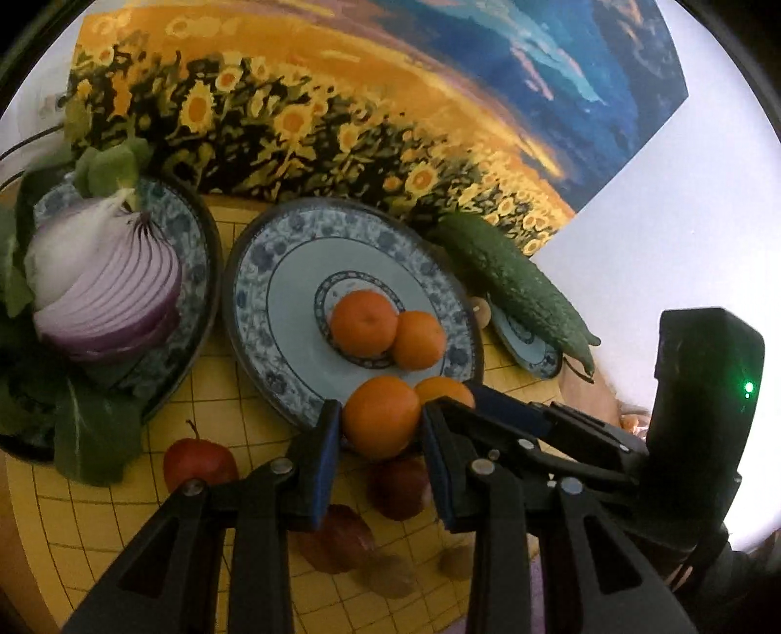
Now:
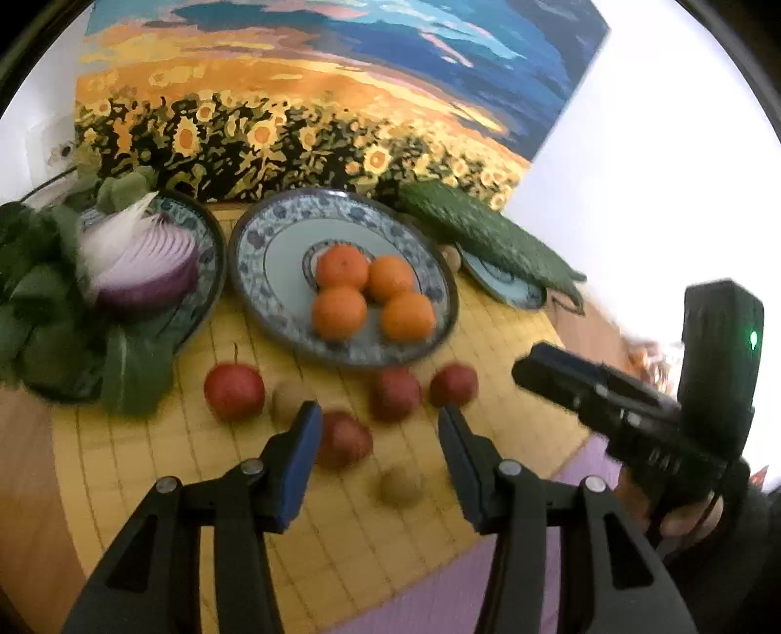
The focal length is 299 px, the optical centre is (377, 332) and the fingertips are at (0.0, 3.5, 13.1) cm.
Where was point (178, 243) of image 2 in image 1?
[155, 267]
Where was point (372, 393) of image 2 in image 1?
[377, 485]
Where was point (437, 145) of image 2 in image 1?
[490, 177]
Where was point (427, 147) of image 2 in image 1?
[479, 177]
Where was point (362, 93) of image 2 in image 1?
[426, 98]
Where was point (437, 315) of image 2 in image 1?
[459, 384]
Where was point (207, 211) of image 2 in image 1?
[205, 211]
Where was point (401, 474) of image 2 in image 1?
[395, 567]
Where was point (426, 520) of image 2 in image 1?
[410, 606]
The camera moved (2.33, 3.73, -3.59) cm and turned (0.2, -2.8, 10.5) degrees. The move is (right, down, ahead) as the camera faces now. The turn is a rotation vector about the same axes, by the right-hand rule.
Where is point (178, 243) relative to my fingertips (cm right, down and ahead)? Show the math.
Same point in image 1: (155, 267)
Lens distortion: too large to triangulate
Depth by eye ≈ 12.1 cm
Right of the camera ≈ -10.0 cm
Down from the camera ≈ -4.5 cm
From the fingertips = (right, down, depth) − fingertips = (-10.0, -4.5, 12.1) − (0.0, 3.5, 13.1) = (-10.0, -8.0, -1.0) cm
Between the fingers? no
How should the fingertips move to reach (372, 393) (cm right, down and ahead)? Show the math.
Same point in image 1: (377, 485)
Lens distortion: too large to triangulate
Depth by eye ≈ 16.0 cm
Right of the camera = (x − centre x) × depth ÷ focal length = (372 − 377) × 16.0 ÷ 299 = -0.3 cm
Down from the camera = (y − centre y) × depth ÷ focal length = (393 − 332) × 16.0 ÷ 299 = 3.3 cm
From the fingertips = (right, down, depth) − fingertips = (-0.3, 3.3, 16.0) − (0.0, 3.5, 13.1) = (-0.3, -0.2, 2.9) cm
Between the fingers? no
